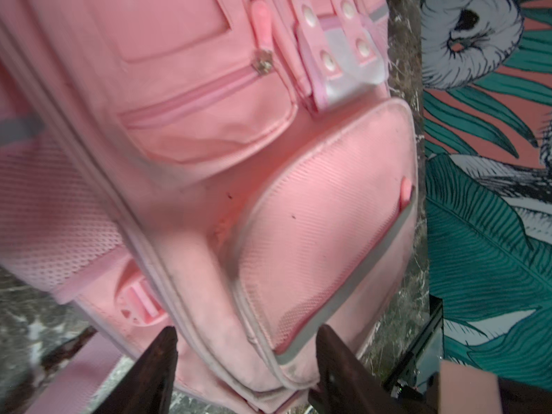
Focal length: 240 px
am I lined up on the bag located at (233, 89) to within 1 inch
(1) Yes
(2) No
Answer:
(2)
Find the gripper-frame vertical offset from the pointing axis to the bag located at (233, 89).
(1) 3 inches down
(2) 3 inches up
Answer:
(2)
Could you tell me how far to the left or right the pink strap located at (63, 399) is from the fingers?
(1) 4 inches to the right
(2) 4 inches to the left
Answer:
(2)
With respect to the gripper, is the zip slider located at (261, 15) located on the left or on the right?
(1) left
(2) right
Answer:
(2)
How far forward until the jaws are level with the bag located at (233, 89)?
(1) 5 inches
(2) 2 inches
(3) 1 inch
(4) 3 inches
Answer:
(4)
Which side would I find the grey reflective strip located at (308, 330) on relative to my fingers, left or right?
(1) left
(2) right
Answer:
(2)
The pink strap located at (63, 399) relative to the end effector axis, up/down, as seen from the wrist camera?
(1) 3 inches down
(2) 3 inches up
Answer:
(1)
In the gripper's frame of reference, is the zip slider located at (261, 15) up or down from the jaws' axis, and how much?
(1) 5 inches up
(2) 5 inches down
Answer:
(1)
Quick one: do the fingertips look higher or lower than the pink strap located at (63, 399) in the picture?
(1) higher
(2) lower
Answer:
(1)
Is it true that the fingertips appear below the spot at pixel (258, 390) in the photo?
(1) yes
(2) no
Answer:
(2)
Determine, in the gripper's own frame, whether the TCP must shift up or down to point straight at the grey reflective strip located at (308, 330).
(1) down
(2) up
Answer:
(1)
